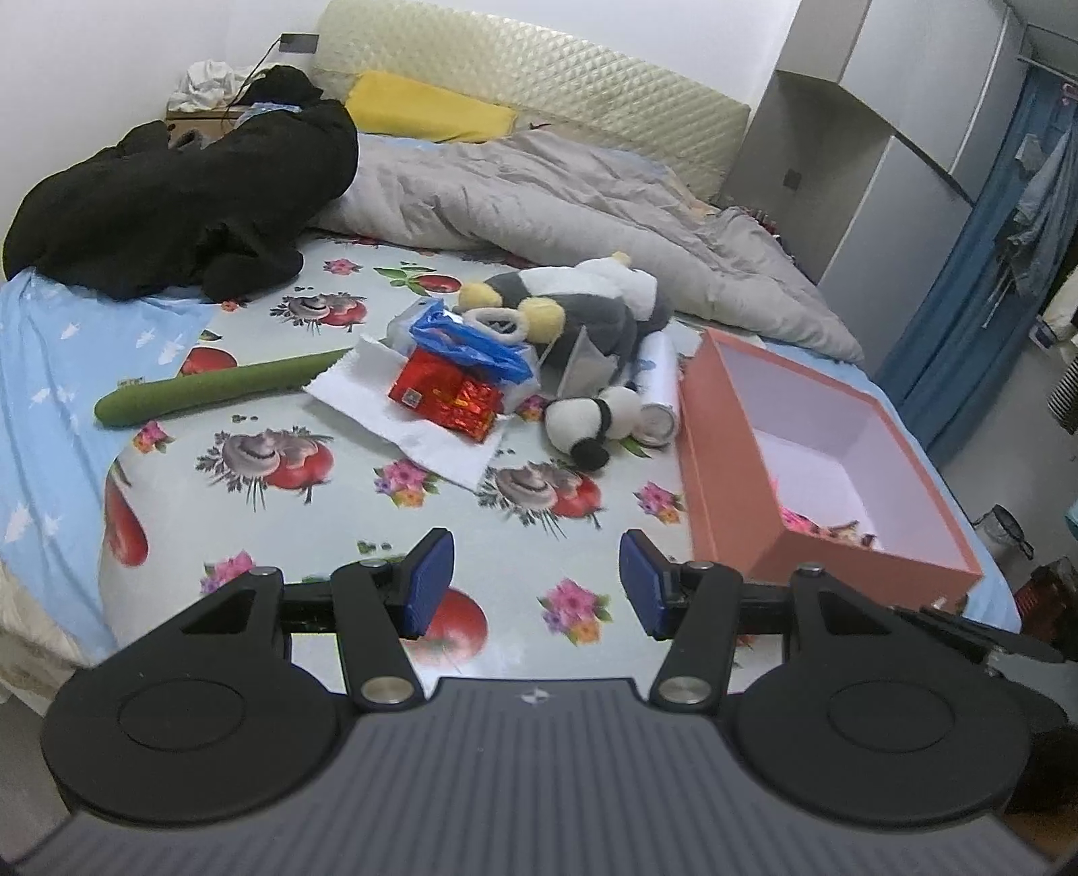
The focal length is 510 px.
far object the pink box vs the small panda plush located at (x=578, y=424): the pink box
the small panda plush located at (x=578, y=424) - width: 0.068 meters
